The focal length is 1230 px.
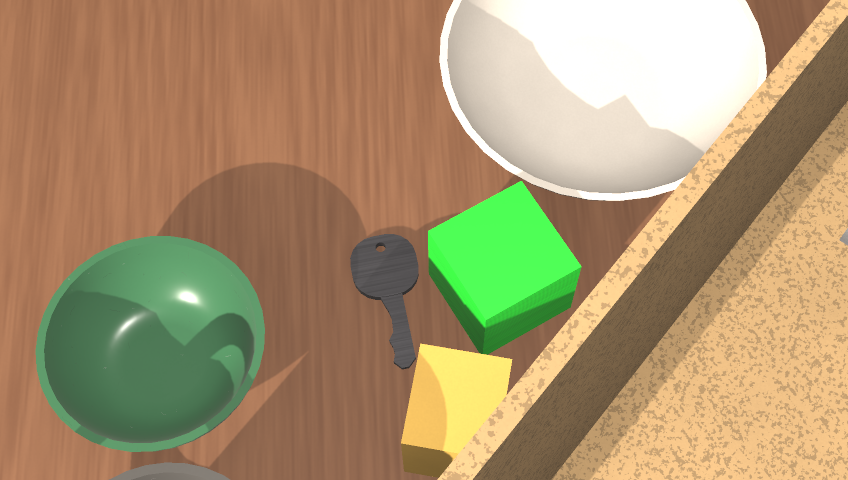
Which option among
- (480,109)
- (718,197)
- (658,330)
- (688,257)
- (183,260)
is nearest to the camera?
(718,197)

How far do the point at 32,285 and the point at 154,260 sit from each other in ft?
0.180

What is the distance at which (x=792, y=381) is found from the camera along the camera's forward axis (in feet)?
1.486

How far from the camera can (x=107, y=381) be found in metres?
0.454

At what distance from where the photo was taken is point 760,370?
1.492 ft

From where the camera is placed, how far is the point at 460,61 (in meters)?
0.491

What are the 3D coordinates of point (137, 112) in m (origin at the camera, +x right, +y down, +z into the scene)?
(-0.118, -0.052, 0.507)

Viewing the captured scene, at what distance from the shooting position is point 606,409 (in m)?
0.449

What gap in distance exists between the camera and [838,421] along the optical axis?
1.465 feet

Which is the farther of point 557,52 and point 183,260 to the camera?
point 557,52

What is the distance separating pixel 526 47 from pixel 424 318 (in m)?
0.126

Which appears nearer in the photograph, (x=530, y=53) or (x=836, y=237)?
(x=836, y=237)

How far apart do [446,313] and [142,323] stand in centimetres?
11.5

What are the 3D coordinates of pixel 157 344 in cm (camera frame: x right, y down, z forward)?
(-10.0, 3.9, 46.1)

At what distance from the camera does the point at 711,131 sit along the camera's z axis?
483 millimetres

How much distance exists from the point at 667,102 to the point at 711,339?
0.335 ft

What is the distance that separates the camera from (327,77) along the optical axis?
0.513m
